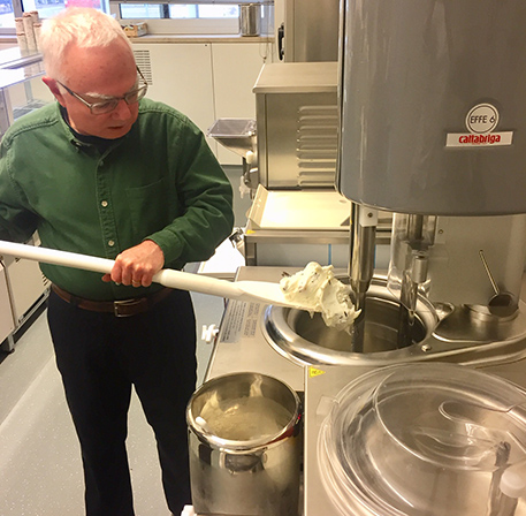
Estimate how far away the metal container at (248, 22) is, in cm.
445.3
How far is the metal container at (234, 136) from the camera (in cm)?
202.5
